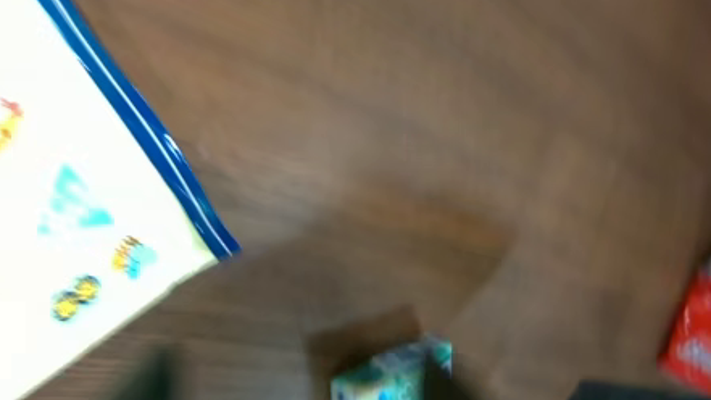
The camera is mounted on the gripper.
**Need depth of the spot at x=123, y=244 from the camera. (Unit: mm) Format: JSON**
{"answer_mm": 188}

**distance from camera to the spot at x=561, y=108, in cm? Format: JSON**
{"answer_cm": 38.9}

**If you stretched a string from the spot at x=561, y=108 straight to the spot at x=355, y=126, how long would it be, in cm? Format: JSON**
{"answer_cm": 18.5}

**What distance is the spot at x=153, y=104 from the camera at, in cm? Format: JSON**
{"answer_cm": 21.2}

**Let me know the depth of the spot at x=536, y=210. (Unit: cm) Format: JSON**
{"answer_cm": 38.8}

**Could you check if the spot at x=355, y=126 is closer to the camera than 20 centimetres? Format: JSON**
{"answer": false}

